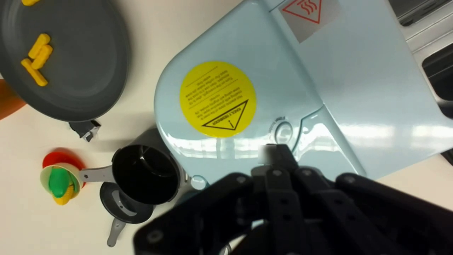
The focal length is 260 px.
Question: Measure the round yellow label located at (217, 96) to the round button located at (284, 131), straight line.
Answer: ~2.4 in

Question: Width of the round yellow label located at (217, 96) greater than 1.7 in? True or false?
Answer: true

